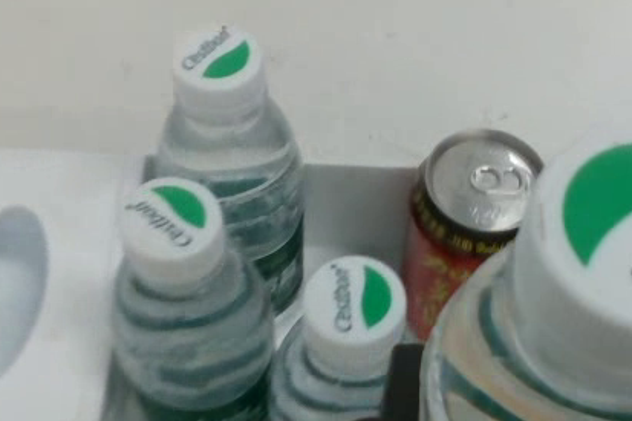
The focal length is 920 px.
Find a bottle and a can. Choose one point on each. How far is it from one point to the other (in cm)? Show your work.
Bottle: pixel (195, 323), depth ≈ 32.7 cm
Can: pixel (470, 196), depth ≈ 39.3 cm
Offset across the image ≈ 11.5 cm
Depth offset = 39.3 − 32.7 = 6.6 cm
Straight-line distance = √(offset across the image² + depth offset²) = √(11.5² + 6.6²) = 13.3 cm
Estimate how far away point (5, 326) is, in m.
0.395
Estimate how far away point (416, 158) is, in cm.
54.6
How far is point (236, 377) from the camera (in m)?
0.356
